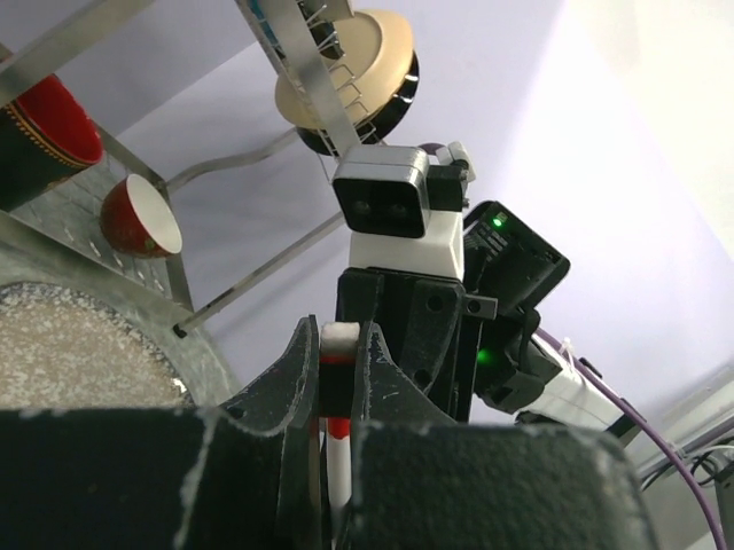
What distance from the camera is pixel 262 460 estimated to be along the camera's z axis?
0.05m

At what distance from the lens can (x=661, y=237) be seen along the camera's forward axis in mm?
802

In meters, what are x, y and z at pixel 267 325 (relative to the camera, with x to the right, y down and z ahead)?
(-0.175, 0.086, 0.808)

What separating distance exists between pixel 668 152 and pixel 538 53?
0.30 meters

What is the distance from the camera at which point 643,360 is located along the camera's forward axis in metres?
0.79

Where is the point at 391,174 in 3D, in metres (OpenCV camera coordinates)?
(0.011, -0.045, 0.197)

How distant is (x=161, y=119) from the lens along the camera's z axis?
851 mm

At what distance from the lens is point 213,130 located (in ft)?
2.77

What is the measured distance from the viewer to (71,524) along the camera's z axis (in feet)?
0.10

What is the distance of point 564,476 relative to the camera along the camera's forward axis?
0.102 ft

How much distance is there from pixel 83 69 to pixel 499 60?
70.6 cm

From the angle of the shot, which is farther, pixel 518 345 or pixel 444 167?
pixel 518 345

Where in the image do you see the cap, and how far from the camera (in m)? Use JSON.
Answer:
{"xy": [336, 367], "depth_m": 0.101}

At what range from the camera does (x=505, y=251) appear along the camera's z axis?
26.4 centimetres

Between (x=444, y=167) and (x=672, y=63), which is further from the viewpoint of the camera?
(x=672, y=63)

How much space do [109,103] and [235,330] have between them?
45.8 cm

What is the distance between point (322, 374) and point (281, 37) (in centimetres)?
38.9

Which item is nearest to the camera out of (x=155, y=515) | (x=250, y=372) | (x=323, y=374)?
(x=155, y=515)
